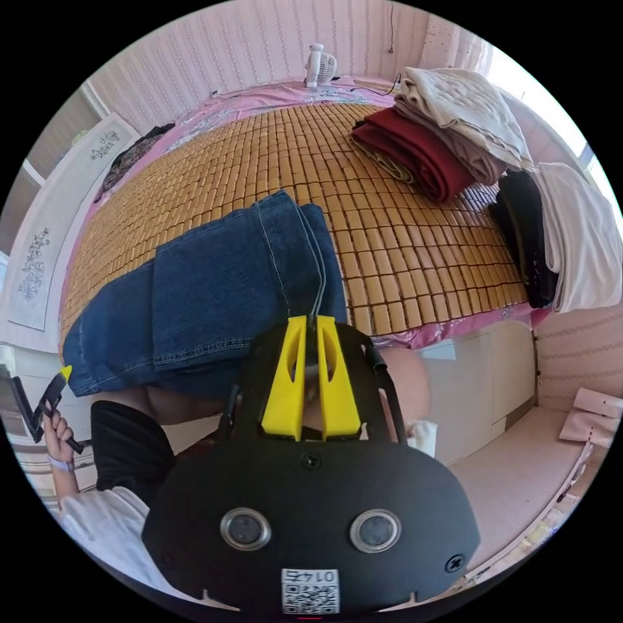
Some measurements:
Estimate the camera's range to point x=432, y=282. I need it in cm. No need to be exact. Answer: Approx. 24 cm
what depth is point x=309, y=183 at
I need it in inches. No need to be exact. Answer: Approx. 12 in
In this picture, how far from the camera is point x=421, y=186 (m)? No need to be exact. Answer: Approx. 0.27 m
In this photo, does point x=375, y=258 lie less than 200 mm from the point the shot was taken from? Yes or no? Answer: No
